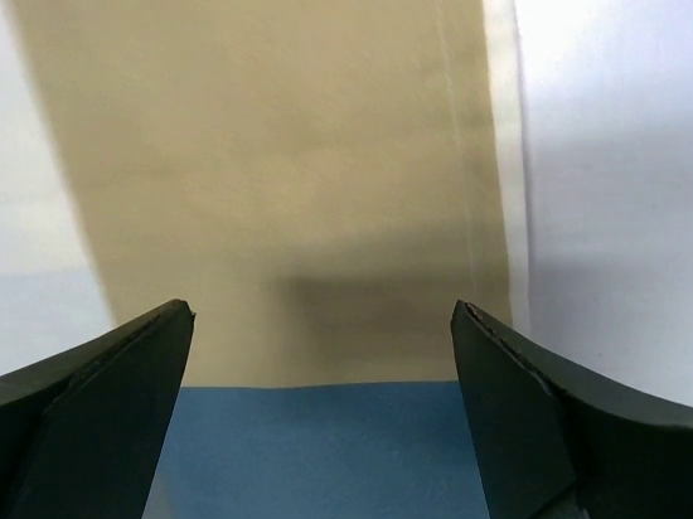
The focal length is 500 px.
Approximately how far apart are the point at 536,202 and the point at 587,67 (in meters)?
0.044

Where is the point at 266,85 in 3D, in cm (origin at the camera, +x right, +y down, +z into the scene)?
(-2.9, -6.3, 17.7)

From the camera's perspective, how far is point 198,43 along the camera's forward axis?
17.9 centimetres

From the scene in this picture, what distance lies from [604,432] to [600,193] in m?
0.117

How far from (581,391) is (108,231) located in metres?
0.197

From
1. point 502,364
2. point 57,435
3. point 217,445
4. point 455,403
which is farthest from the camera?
point 217,445

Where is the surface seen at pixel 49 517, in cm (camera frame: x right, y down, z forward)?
(-4.8, 4.2, 7.8)

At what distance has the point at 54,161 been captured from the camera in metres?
0.209

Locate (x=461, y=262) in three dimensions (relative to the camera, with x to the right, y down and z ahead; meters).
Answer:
(0.042, 0.001, 0.180)

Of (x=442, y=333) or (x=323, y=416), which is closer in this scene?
(x=442, y=333)

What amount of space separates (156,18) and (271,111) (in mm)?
55

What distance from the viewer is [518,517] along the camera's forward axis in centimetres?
9.6

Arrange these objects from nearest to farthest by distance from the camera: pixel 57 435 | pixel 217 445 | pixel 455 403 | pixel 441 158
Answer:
1. pixel 57 435
2. pixel 441 158
3. pixel 455 403
4. pixel 217 445

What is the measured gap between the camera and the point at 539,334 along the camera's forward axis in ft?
0.596

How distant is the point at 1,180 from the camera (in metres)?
0.218

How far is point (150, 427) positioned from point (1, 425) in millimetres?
55

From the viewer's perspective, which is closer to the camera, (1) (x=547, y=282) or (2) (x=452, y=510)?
(1) (x=547, y=282)

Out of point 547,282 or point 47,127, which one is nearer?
point 547,282

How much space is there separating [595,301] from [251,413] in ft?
0.496

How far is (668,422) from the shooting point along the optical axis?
6.4 cm

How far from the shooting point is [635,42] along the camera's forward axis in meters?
0.148

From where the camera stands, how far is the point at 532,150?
0.536 feet

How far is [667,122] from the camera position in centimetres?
15.2
